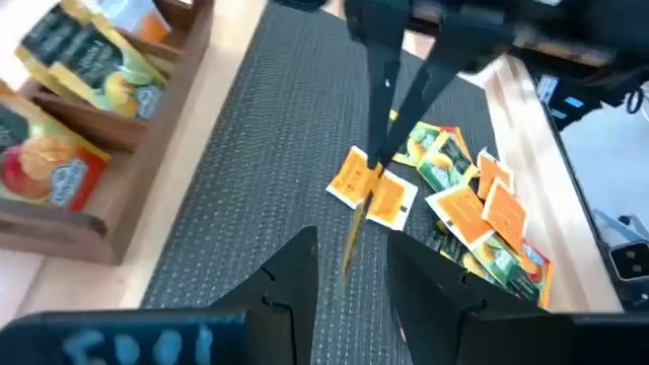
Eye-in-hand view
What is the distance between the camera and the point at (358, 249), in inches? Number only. 11.4
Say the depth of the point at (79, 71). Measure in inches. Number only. 8.4
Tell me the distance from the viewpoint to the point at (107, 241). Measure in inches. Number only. 7.0
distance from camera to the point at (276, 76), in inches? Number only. 13.7
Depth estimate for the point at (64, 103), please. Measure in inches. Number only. 8.0
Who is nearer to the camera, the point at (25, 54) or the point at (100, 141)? point at (25, 54)
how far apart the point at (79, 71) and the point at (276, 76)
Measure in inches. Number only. 7.0
